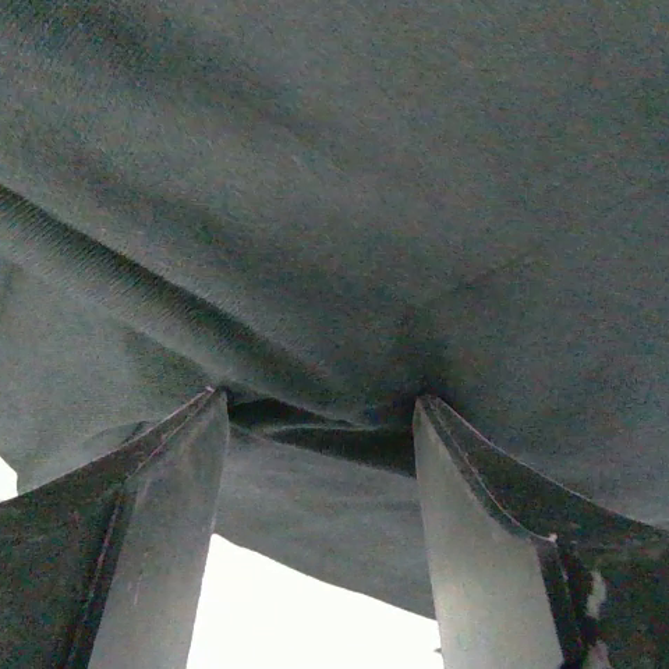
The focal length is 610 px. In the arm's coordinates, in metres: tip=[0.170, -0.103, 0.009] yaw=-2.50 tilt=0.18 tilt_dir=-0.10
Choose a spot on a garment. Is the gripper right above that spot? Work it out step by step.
Garment: pixel (549, 212)
Spot straight below the gripper: (317, 407)
Offset right in the picture ≈ 0.044 m
Offset up in the picture ≈ 0.054 m
Picture right, in the arm's axes = (cos(yaw), sin(yaw)) = (cos(-2.50), sin(-2.50)) = (-0.801, -0.598)
Picture up, in the arm's axes = (-sin(yaw), cos(yaw)) = (0.598, -0.801)
Move = offset right · picture right + offset up · picture up = 0.044 · (-0.801, -0.598) + 0.054 · (0.598, -0.801) = (-0.003, -0.070) m
Target = tip + move = (0.170, -0.103) + (-0.003, -0.070) = (0.167, -0.173) m
Distance to move = √((-0.003)² + (-0.070)²) = 0.070 m
Lined up (within 0.02 m)? 0.070 ≥ 0.02, so no
